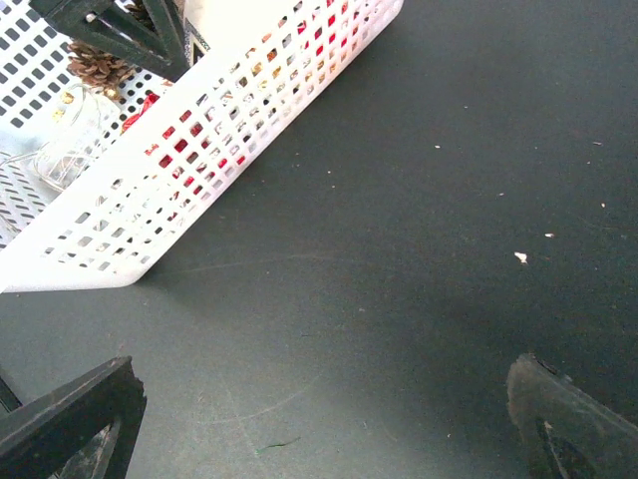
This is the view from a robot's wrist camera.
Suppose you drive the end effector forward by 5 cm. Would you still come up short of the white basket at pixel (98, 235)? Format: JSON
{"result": true}
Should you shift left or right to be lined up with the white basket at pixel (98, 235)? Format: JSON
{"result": "left"}
